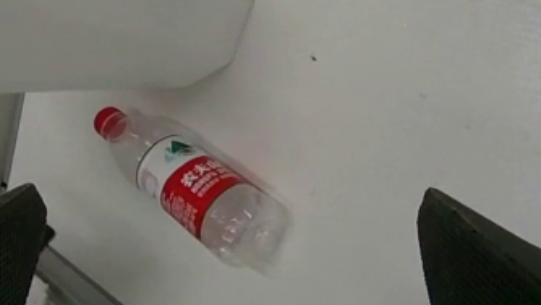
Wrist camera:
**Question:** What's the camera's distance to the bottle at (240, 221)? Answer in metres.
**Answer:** 0.506 m.

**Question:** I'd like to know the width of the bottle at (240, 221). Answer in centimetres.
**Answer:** 6.1 cm.

